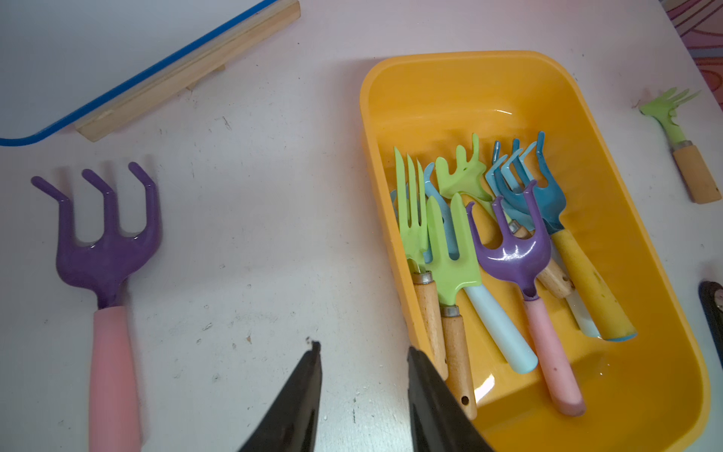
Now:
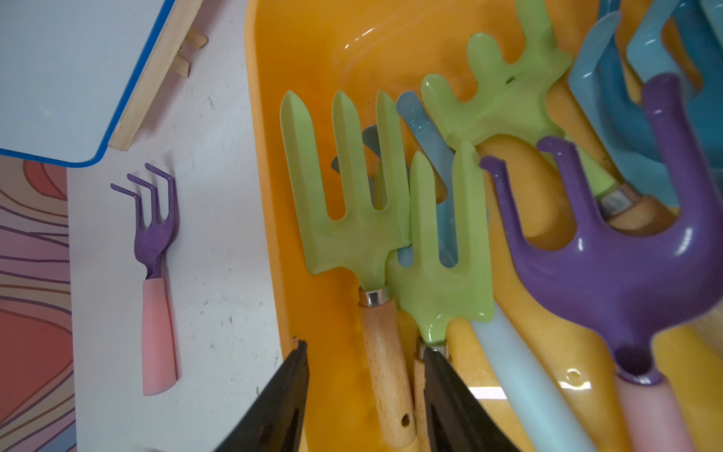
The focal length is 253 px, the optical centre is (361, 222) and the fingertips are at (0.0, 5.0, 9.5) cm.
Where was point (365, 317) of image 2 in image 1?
[424, 291]
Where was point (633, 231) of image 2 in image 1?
[521, 237]
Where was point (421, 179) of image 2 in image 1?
[435, 211]
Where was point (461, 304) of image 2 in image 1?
[464, 278]
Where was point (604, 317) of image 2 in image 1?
[516, 276]
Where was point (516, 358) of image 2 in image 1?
[490, 302]
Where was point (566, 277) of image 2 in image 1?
[502, 260]
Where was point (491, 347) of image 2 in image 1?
[477, 300]
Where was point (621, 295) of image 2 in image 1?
[520, 265]
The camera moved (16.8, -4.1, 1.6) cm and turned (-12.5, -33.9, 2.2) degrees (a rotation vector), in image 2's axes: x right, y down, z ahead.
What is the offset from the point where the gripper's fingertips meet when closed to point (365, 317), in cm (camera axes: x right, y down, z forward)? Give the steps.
In image 1: (424, 291)
Lens distortion: small
With the camera's turn undone = (424, 291) rotated by (12.5, 33.9, -2.2) degrees = (635, 242)
Parallax in x = 635 - 365 = 270 px
Pixels from centre = 635 - 361 = 274 px
Depth = (focal length × move right - pixels from centre × move ahead) / parallax = (253 × 16.8 - 274 × 1.6) / 270 = (4250.4 - 438.4) / 270 = 3812 / 270 = 14.1 cm
Right of the camera ≈ 0.2 cm
Down from the camera ≈ 5.0 cm
From the fingertips = (right, down, depth) - fingertips = (0.2, 5.0, 14.1) - (0.0, 5.0, 9.5) = (0.2, 0.0, 4.6) cm
Would closing now pinch that exact spot? no
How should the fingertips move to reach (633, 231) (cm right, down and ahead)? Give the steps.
In image 1: (521, 237)
Lens distortion: small
With the camera's turn undone = (521, 237) rotated by (12.5, 33.9, -2.2) degrees = (946, 146)
Parallax in x = 946 - 633 = 313 px
Pixels from centre = 946 - 361 = 585 px
Depth = (focal length × move right - pixels from centre × move ahead) / parallax = (253 × 16.8 - 585 × 1.6) / 313 = (4250.4 - 936) / 313 = 3314.4 / 313 = 10.6 cm
Right of the camera = (x - centre x) × depth / focal length = (633 - 361) × 10.6 / 253 = 11.4 cm
Down from the camera = (y - centre y) × depth / focal length = (231 - 222) × 10.6 / 253 = 0.4 cm
From the fingertips = (right, down, depth) - fingertips = (11.4, 0.4, 10.6) - (0.0, 5.0, 9.5) = (11.4, -4.6, 1.1) cm
Would closing now pinch that exact spot? no
